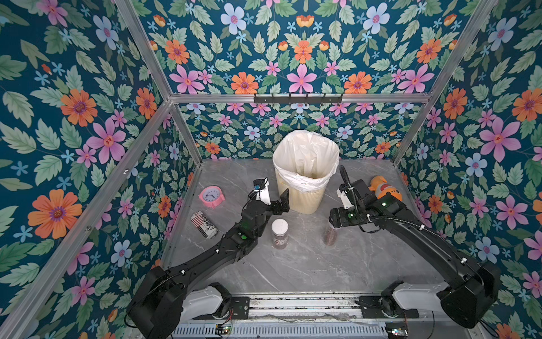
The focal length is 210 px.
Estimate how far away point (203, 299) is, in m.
0.57
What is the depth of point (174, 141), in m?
1.03
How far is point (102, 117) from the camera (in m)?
0.63
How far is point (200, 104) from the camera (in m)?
0.98
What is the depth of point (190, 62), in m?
0.84
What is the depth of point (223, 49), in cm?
80.0
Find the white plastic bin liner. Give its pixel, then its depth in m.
(308, 160), 0.987 m
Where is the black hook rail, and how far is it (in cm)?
(272, 99), 93.8 cm
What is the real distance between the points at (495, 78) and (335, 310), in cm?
95.7
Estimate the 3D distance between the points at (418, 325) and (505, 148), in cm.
65.1
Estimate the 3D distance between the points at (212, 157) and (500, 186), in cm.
128.7
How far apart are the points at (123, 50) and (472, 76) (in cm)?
124.3
